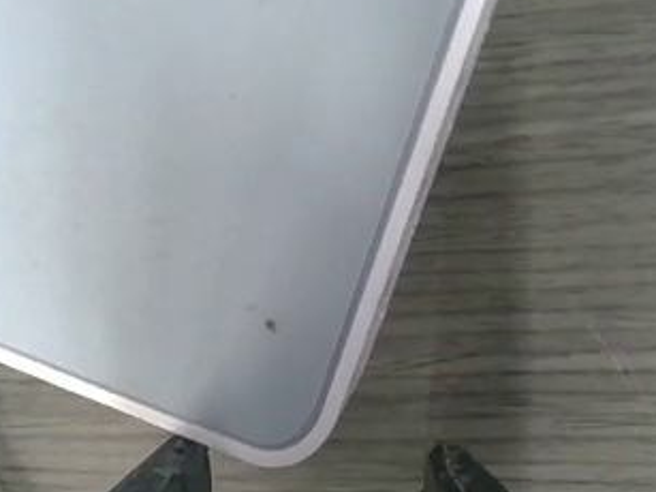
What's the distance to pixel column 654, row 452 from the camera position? 5.5 in
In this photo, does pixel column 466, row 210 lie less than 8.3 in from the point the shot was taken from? yep
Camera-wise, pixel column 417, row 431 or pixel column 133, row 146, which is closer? pixel column 133, row 146
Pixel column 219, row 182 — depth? 4.9 in
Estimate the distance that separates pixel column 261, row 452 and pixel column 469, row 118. 2.2 in
